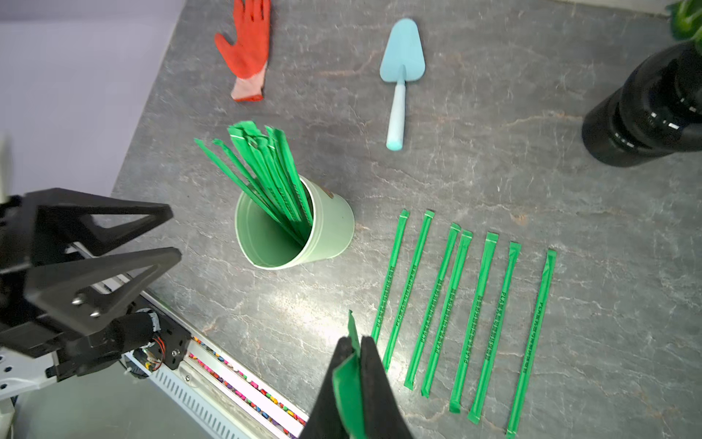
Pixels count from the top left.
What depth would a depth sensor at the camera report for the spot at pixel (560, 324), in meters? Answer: 0.327 m.
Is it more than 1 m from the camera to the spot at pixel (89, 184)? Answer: No.
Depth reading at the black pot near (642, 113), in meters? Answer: 0.251 m.
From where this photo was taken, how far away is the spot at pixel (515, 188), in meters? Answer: 0.356 m.
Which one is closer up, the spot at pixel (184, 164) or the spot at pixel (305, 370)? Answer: The spot at pixel (305, 370).
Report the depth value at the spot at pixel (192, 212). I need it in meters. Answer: 0.504 m.
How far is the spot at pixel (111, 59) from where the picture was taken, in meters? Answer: 0.520 m.
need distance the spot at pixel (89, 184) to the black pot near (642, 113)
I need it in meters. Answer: 0.948 m.
